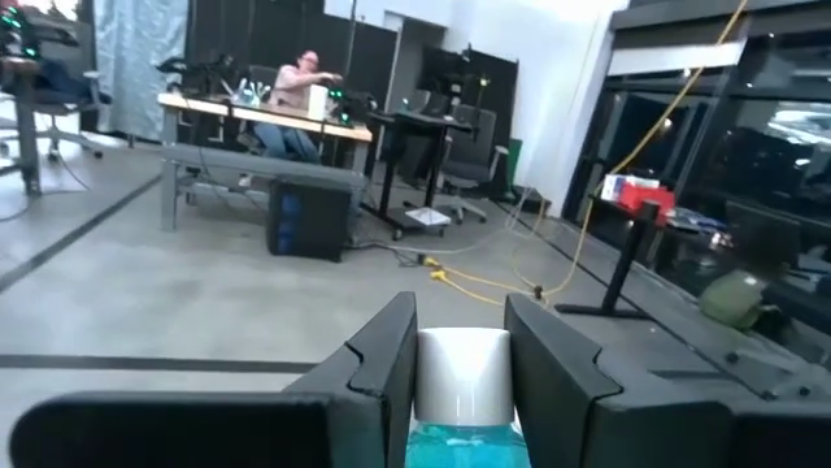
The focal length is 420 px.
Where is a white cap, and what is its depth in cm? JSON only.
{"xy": [462, 368], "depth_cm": 9.0}
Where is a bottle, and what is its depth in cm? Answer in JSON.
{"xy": [462, 436], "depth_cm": 8.7}
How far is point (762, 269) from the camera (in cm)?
170.6
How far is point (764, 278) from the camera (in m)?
1.68
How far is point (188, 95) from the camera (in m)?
2.50
